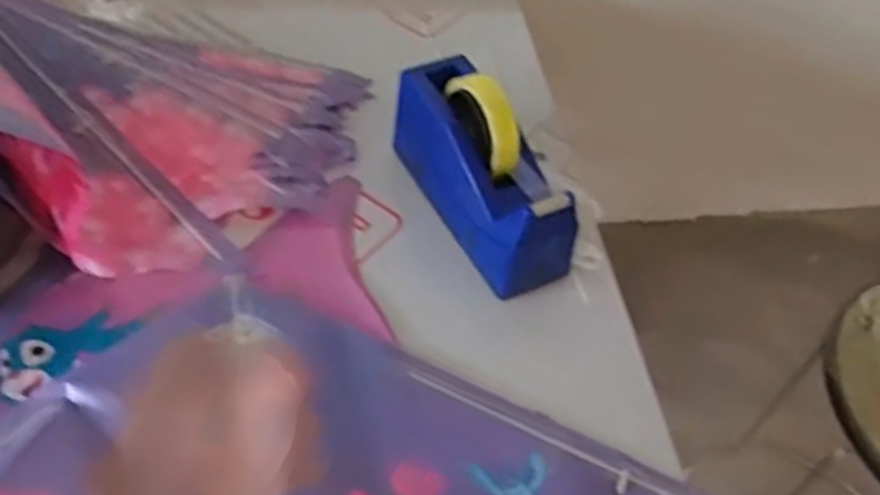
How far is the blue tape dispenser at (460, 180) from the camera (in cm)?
70.7
